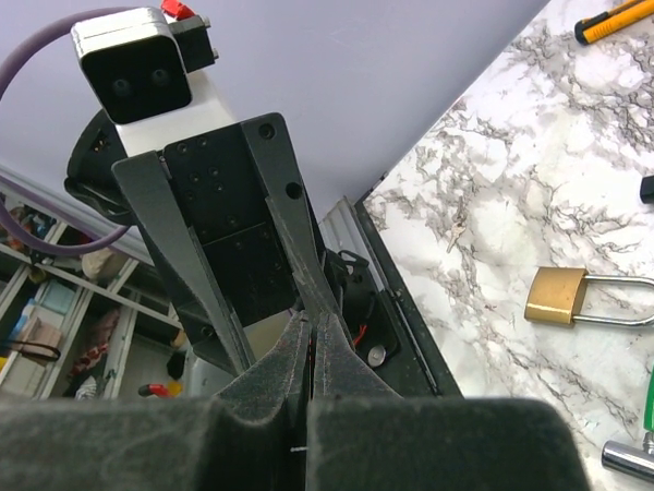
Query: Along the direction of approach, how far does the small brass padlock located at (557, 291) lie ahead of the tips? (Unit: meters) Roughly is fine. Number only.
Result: 0.16
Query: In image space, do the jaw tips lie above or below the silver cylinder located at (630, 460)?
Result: above
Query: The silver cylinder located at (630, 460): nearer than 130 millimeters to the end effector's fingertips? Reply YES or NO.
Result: NO
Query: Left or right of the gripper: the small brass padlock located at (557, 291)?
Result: right
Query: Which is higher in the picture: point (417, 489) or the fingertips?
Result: the fingertips
